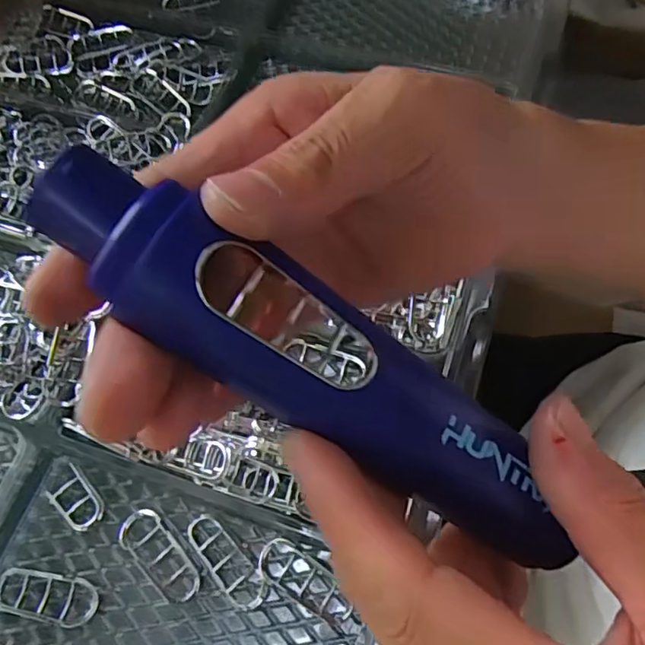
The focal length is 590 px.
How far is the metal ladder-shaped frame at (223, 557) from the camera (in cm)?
30.2
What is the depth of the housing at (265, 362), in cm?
15.3
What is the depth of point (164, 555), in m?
0.303
